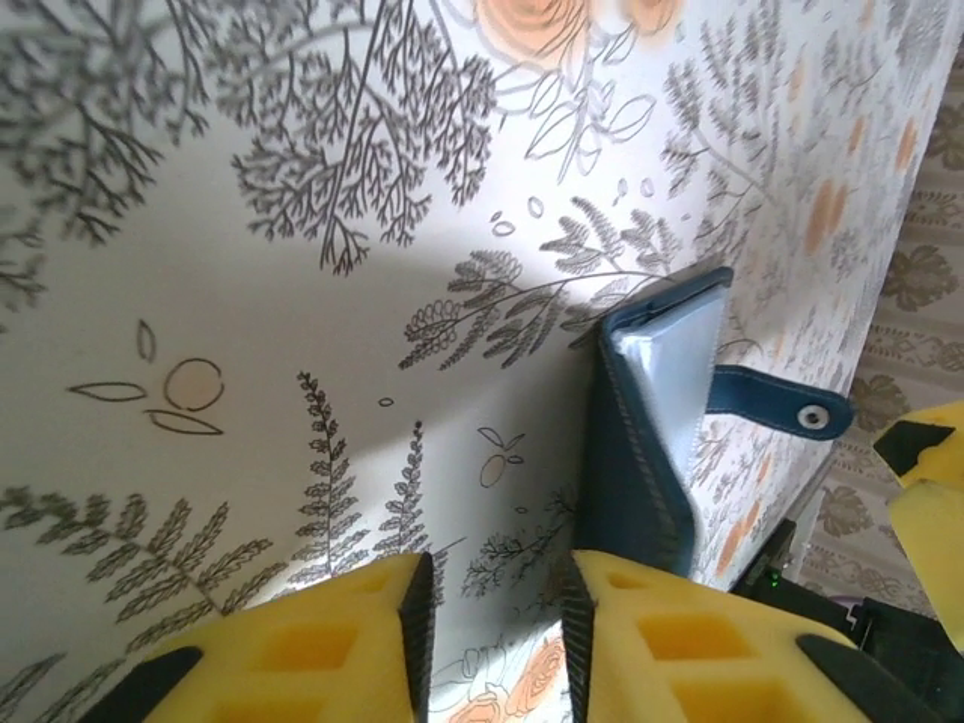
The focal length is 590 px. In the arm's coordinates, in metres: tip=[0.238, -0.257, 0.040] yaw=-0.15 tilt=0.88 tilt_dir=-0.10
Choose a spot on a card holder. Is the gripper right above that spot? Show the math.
Card holder: at (657, 377)
Spot straight below the gripper: (387, 511)
Error right in the picture ≈ 0.079 m
Error up in the picture ≈ 0.003 m
Picture right, in the arm's axes = (cos(yaw), sin(yaw)) = (cos(-0.15), sin(-0.15)) = (0.989, -0.149)
Picture up, in the arm's axes = (-sin(yaw), cos(yaw)) = (0.149, 0.989)
Move = error right × picture right + error up × picture up = 0.079 × (0.989, -0.149) + 0.003 × (0.149, 0.989) = (0.079, -0.009) m
New position = tip + move = (0.238, -0.257) + (0.079, -0.009) = (0.317, -0.266) m
Distance to move = √(0.079² + (-0.009)²) = 0.080 m
Lined up (within 0.02 m)? 0.080 ≥ 0.02, so no
